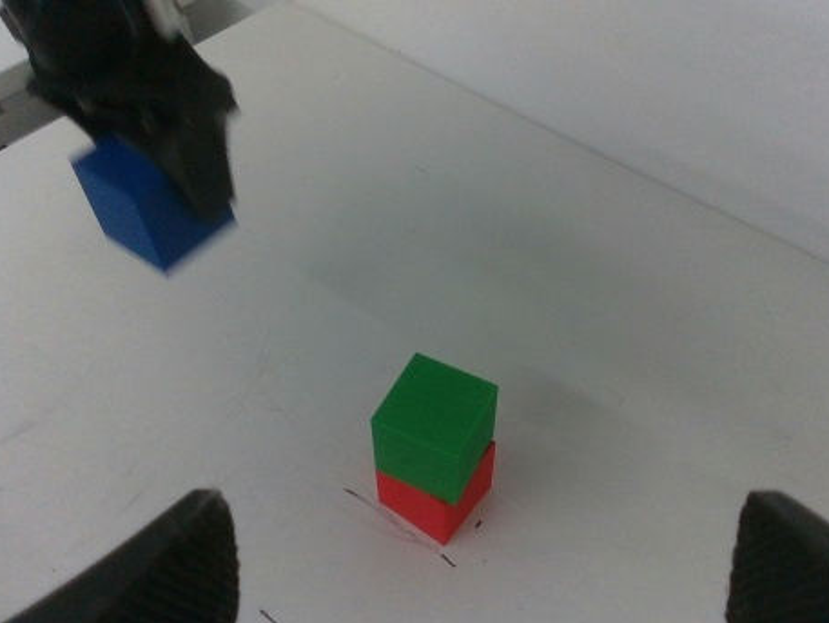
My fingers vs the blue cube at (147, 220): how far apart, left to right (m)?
left by 0.144 m
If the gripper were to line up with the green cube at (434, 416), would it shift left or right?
left
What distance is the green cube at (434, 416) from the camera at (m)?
0.416 m
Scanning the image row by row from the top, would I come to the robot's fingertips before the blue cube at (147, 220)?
no
